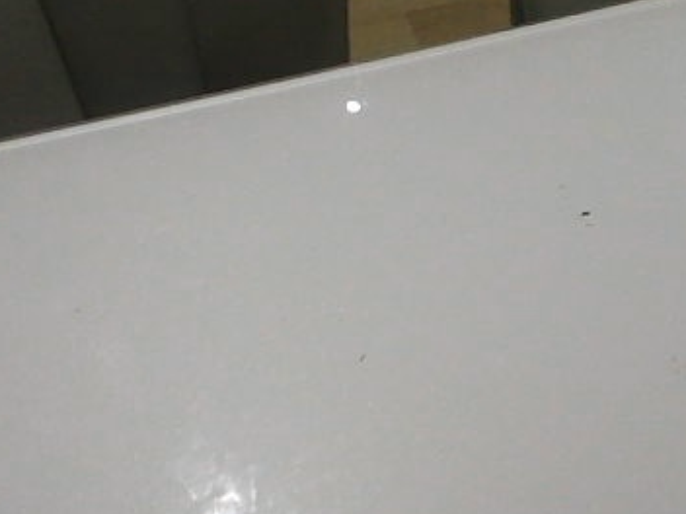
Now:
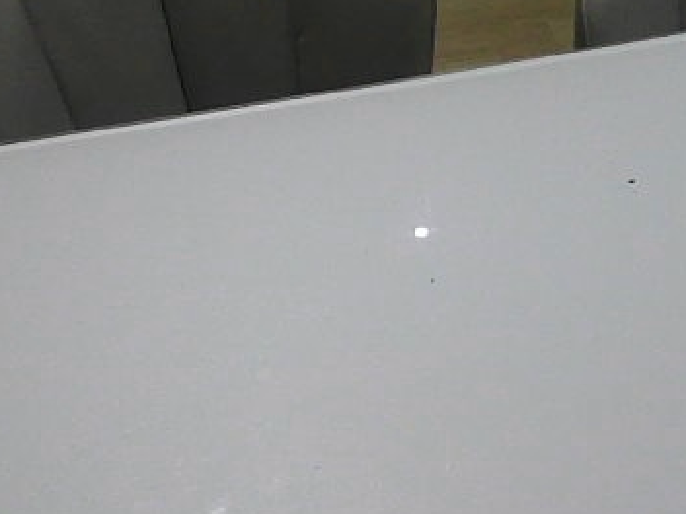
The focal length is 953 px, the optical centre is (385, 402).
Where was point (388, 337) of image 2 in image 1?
[321, 445]
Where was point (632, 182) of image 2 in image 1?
[585, 217]
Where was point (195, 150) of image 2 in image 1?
[83, 195]
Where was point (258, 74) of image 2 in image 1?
[155, 57]
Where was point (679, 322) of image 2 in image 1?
[649, 408]
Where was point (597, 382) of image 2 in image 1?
[561, 496]
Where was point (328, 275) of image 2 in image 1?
[246, 362]
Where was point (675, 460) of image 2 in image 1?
out of view
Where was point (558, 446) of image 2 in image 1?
out of view
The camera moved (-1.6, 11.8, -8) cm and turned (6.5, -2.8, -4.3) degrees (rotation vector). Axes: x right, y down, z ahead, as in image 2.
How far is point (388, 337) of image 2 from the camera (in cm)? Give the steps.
Match in image 1: (321, 445)
Lens distortion: small
Without the rotation = (321, 445) rotated by (-6.5, 2.8, 4.3) degrees = (360, 551)
Parallax in y = 551 - 337 = 214 px
Pixels from centre = 551 - 402 = 149 px
Depth = (focal length * move down - pixels from centre * move ahead) / parallax = (953 * 11.8 - 149 * (-8)) / 214 = (11245.4 - (-1192)) / 214 = 12437.4 / 214 = 58.1 cm
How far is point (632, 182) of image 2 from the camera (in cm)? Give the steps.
Match in image 1: (585, 217)
Lens distortion: small
Without the rotation = (585, 217) rotated by (-6.5, 2.8, 4.3) degrees = (640, 343)
Parallax in y = 343 - 182 = 161 px
Pixels from centre = 343 - 402 = -59 px
Depth = (focal length * move down - pixels from centre * move ahead) / parallax = (953 * 11.8 - (-59) * (-8)) / 161 = (11245.4 - 472) / 161 = 10773.4 / 161 = 66.9 cm
